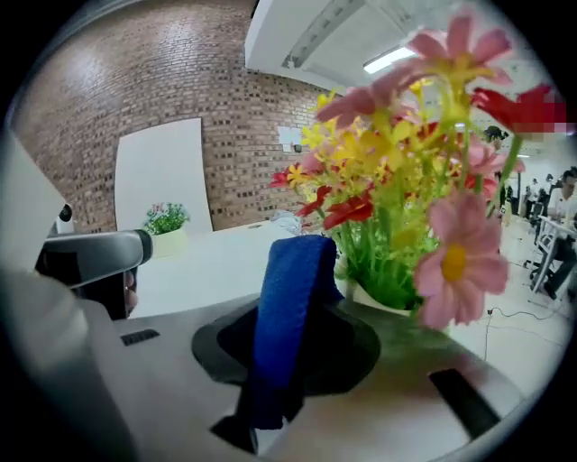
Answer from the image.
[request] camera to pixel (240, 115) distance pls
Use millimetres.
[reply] about 1165 mm
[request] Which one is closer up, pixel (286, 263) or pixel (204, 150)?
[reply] pixel (286, 263)
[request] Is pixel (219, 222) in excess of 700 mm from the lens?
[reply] yes
